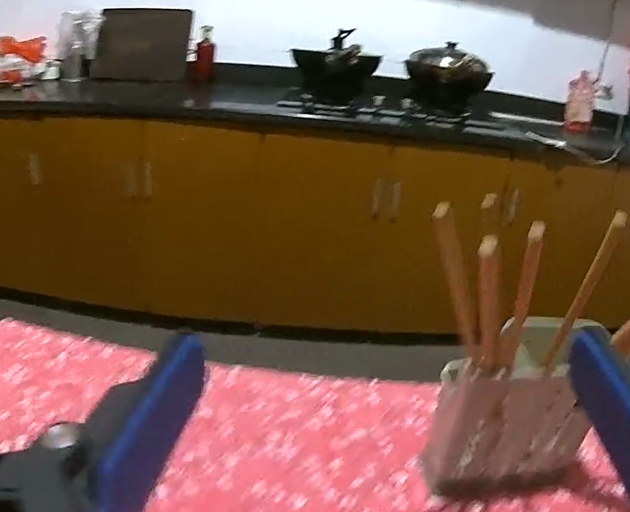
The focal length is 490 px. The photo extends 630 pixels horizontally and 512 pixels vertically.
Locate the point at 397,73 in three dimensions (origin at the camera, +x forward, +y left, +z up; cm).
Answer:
(180.8, -31.6, 72.1)

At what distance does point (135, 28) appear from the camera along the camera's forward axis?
1704 millimetres

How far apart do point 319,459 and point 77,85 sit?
1718 millimetres

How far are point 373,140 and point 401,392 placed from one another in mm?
1000

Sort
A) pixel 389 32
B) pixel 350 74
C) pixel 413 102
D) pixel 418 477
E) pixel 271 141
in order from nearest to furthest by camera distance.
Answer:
pixel 418 477 < pixel 271 141 < pixel 350 74 < pixel 413 102 < pixel 389 32

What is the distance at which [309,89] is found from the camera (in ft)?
5.215

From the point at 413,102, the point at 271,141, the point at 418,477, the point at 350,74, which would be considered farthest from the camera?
the point at 413,102

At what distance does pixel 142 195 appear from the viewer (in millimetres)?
1442

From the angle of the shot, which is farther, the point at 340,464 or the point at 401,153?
the point at 401,153

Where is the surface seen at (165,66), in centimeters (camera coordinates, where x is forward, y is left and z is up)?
(175.9, 61.0, 72.3)

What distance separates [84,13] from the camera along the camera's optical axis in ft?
5.375

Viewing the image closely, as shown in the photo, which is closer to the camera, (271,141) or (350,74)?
(271,141)

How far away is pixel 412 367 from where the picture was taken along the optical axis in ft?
5.097

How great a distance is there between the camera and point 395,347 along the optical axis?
1660 millimetres

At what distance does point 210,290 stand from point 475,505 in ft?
4.315

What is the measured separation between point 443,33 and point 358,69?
0.535 meters

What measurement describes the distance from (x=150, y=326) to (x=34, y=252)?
1.641 feet

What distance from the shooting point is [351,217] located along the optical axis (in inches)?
57.59

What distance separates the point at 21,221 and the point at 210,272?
2.360ft

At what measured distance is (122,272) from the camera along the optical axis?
155.6 centimetres

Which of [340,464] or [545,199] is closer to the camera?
[340,464]

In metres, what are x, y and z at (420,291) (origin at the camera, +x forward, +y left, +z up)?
(1.569, -0.343, -0.119)

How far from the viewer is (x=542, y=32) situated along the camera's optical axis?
5.628 ft
